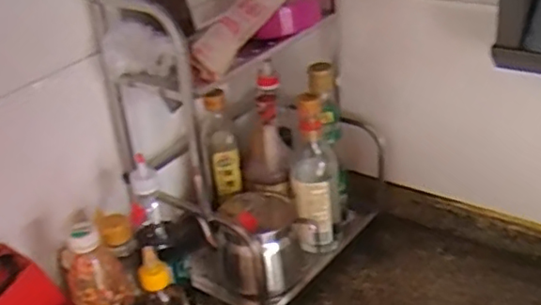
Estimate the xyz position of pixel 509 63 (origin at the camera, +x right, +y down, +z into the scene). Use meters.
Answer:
(0.275, -0.101, 0.729)

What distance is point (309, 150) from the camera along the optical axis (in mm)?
861

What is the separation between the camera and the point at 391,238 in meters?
0.929

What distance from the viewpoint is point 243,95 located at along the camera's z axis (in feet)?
3.375

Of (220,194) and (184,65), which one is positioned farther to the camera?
(220,194)

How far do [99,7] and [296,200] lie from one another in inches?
14.11

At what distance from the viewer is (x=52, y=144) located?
833mm

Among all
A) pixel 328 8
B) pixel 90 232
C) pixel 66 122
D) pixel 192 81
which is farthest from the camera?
pixel 328 8

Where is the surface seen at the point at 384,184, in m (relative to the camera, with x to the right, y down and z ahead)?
(0.183, 0.053, 0.995)

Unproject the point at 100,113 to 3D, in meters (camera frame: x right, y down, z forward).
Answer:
(-0.239, -0.054, 0.872)

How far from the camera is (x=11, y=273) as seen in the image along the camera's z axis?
0.655 meters

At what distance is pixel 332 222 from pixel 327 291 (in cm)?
10.3

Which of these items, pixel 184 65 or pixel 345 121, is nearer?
pixel 184 65

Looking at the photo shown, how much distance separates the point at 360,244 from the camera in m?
0.924

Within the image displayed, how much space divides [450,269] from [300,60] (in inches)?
15.47

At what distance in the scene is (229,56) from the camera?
2.401ft

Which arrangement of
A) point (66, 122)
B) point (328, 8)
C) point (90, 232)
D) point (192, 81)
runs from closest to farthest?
point (90, 232) < point (192, 81) < point (66, 122) < point (328, 8)

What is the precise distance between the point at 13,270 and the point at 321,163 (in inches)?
16.74

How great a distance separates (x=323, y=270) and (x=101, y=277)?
1.114ft

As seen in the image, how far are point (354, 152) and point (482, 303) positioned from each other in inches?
11.40

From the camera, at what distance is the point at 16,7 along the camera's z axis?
72.9 centimetres

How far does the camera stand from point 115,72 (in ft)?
2.552
